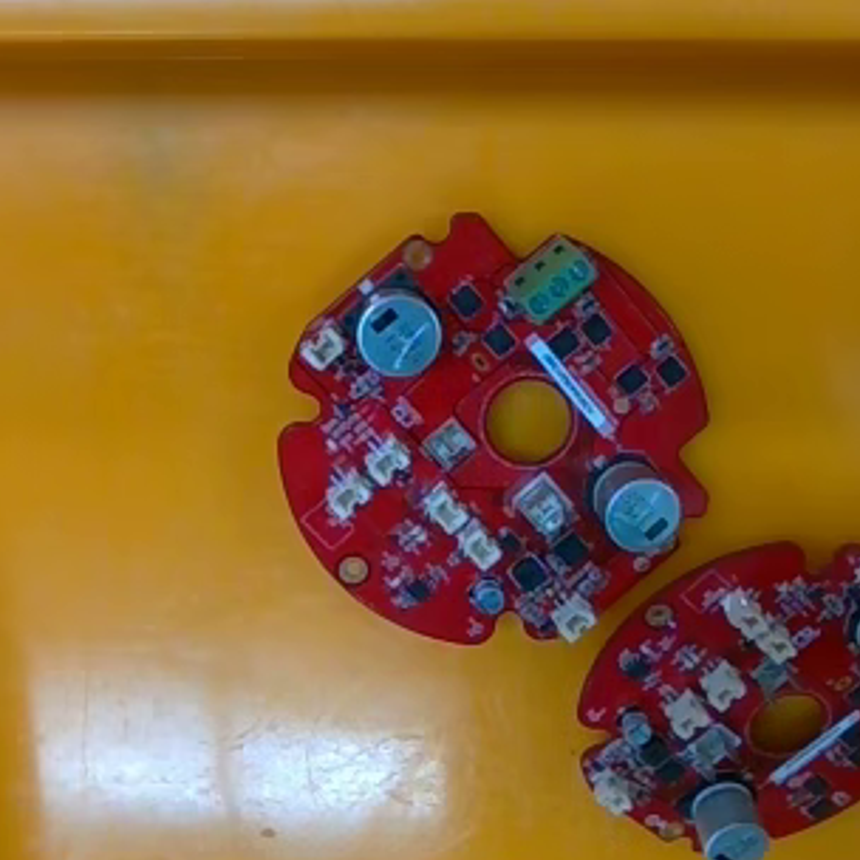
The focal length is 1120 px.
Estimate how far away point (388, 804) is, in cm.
28.5
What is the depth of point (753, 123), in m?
0.225
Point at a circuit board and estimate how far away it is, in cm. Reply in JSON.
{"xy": [403, 479], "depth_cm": 23.7}
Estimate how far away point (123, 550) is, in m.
0.257
